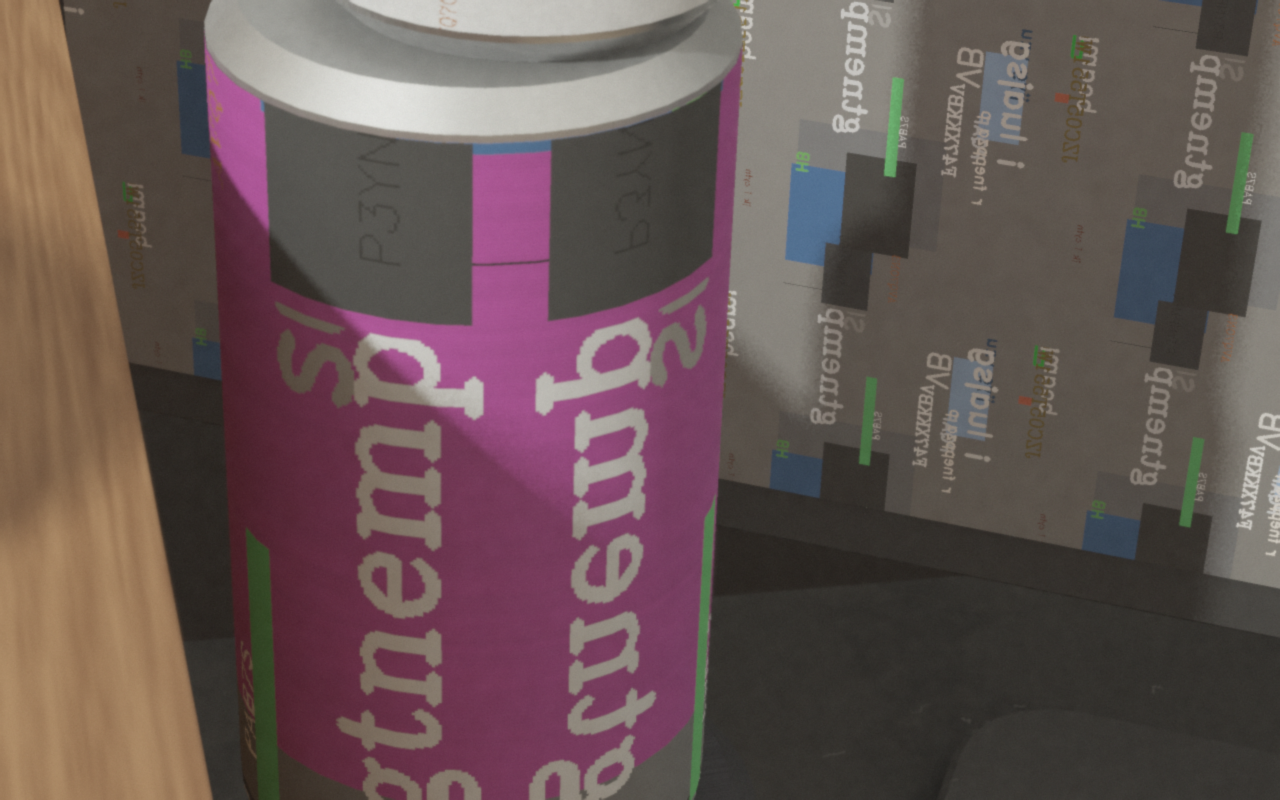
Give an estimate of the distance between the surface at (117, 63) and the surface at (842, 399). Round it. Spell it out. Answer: fifteen centimetres
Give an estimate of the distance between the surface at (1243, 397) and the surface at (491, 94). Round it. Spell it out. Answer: twenty-two centimetres
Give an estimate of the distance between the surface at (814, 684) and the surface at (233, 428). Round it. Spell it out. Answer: thirty-three centimetres
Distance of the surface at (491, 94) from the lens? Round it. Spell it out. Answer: thirty-two centimetres
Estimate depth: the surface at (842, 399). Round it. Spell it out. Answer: fifty-two centimetres
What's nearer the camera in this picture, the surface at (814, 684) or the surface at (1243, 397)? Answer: the surface at (1243, 397)
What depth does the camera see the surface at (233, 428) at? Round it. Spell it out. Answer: thirty-six centimetres
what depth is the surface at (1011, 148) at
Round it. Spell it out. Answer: forty-eight centimetres
